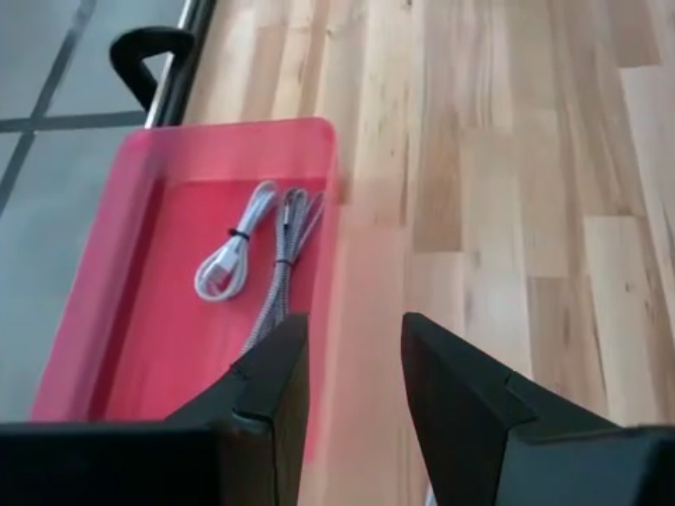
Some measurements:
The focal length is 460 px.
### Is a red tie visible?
no

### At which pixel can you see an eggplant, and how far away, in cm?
not in frame

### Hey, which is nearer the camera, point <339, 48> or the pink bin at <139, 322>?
the pink bin at <139, 322>

